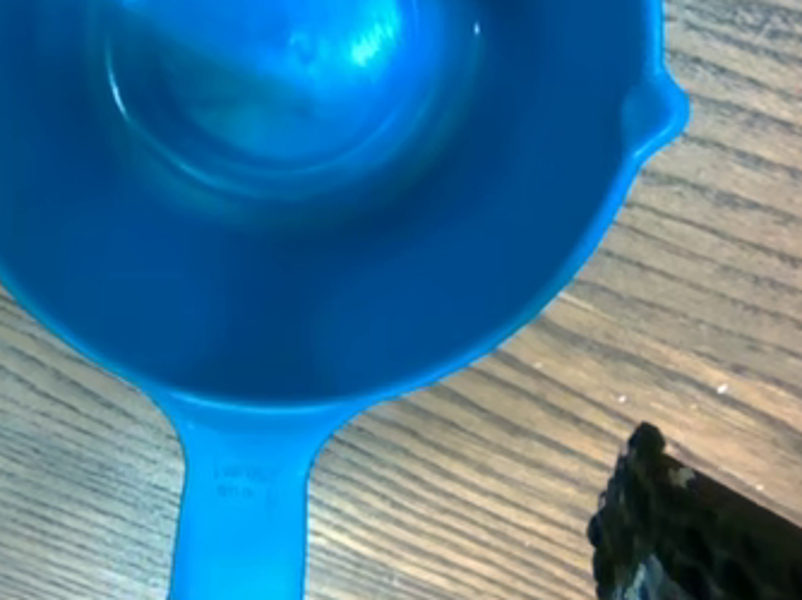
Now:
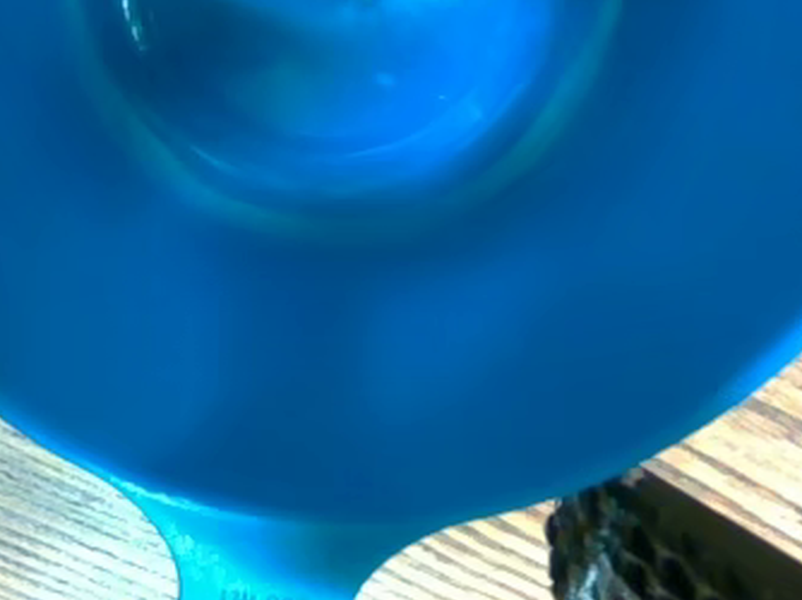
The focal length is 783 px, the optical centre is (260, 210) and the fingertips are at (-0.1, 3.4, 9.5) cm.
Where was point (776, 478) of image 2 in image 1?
[654, 419]
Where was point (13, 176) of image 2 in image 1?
[59, 183]
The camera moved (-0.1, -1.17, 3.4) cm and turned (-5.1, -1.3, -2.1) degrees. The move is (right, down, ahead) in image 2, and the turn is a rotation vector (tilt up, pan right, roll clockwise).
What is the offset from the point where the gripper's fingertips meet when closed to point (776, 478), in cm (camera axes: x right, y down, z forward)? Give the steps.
Same point in image 1: (654, 419)
Lens distortion: small
With the camera's turn undone = (654, 419) rotated by (5.1, 1.3, 2.1) degrees = (662, 362)
Disparity in y = 362 - 478 = -116 px
Pixels from centre = 362 - 210 = 152 px
Depth = (focal length × move down - pixels from centre × move ahead) / disparity = (783 × (-1.17) - 152 × 3.4) / (-116) = (-916.11 - 516.8) / (-116) = -1432.91 / (-116) = 12.4 cm
Right of the camera = (x - centre x) × depth / focal length = (776 - 260) × 12.4 / 783 = 8.2 cm
Down from the camera = (y - centre y) × depth / focal length = (478 - 210) × 12.4 / 783 = 4.2 cm
From the fingertips = (right, down, depth) - fingertips = (8.2, 4.2, 12.4) - (-0.1, 3.4, 9.5) = (8.3, 0.8, 2.9) cm
Between the fingers? no
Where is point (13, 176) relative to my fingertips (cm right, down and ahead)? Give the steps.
Same point in image 1: (59, 183)
Lens distortion: small
With the camera's turn undone = (59, 183) rotated by (5.1, 1.3, 2.1) degrees = (79, 106)
Disparity in y = 106 - 176 = -70 px
Pixels from centre = 106 - 210 = -104 px
Depth = (focal length × move down - pixels from centre × move ahead) / disparity = (783 × (-1.17) - (-104) × 3.4) / (-70) = (-916.11 - (-353.6)) / (-70) = -562.51 / (-70) = 8.0 cm
Right of the camera = (x - centre x) × depth / focal length = (13 - 260) × 8.0 / 783 = -2.5 cm
Down from the camera = (y - centre y) × depth / focal length = (176 - 210) × 8.0 / 783 = -0.3 cm
From the fingertips = (right, down, depth) - fingertips = (-2.5, -0.3, 8.0) - (-0.1, 3.4, 9.5) = (-2.4, -3.7, -1.5) cm
Between the fingers? no
